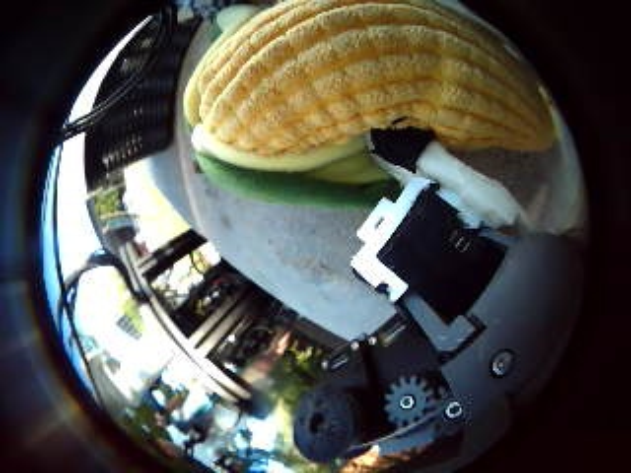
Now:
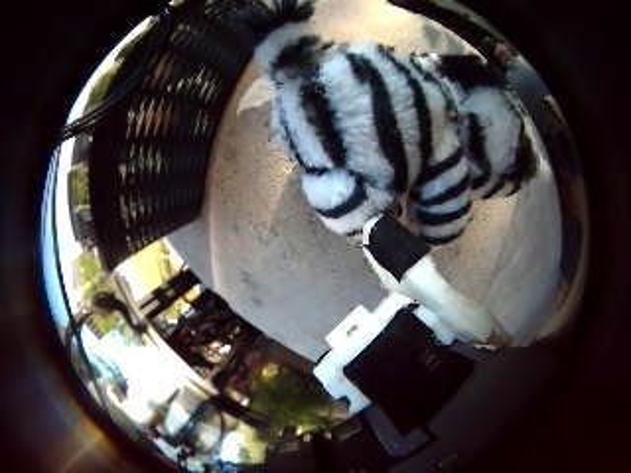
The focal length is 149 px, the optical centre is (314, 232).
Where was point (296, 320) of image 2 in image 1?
[266, 234]
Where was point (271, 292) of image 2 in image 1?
[228, 192]
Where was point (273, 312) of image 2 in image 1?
[241, 231]
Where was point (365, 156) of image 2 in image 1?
moved
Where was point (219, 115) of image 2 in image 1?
[185, 52]
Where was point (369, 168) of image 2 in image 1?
moved
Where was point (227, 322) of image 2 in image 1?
[235, 287]
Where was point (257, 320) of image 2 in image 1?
[237, 258]
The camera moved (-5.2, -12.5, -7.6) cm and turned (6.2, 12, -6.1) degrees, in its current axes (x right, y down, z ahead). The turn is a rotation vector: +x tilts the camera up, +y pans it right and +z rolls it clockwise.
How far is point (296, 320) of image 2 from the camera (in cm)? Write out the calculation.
Match in image 1: (266, 234)
Lens distortion: too large to triangulate
Depth by eye ≈ 21.0 cm
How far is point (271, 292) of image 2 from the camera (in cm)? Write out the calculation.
Match in image 1: (228, 192)
Lens distortion: too large to triangulate
Depth by eye ≈ 20.1 cm
